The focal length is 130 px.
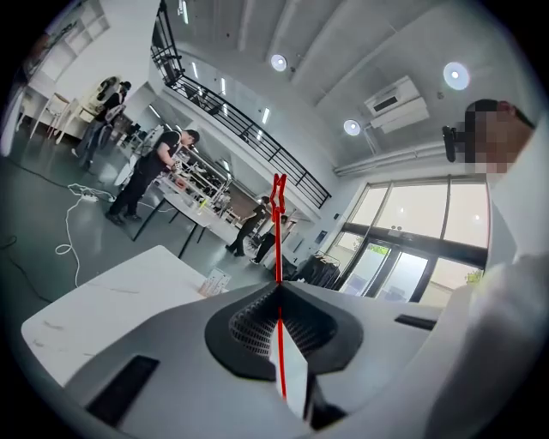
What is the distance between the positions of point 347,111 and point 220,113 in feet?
14.60

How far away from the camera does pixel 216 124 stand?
10.672ft

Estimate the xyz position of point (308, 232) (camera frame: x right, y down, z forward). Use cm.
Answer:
(111.3, 51.7, 443.4)

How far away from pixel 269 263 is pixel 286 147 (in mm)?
4087

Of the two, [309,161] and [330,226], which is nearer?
[330,226]

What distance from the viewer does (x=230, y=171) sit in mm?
5468

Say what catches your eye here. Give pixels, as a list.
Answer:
- rod [280,257]

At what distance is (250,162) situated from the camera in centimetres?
377.4

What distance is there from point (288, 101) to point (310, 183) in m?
3.24

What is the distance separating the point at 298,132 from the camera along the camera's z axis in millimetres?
4293

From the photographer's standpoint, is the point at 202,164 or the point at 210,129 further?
the point at 202,164

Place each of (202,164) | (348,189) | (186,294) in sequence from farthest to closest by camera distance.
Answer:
(348,189) > (202,164) > (186,294)

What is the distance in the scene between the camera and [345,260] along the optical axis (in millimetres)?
3058

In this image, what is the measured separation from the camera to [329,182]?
4.82 m

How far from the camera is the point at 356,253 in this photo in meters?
2.83

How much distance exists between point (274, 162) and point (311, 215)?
2.27 meters

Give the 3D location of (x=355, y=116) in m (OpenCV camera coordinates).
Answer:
(2.647, -3.423, 3.272)

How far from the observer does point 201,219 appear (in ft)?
5.11
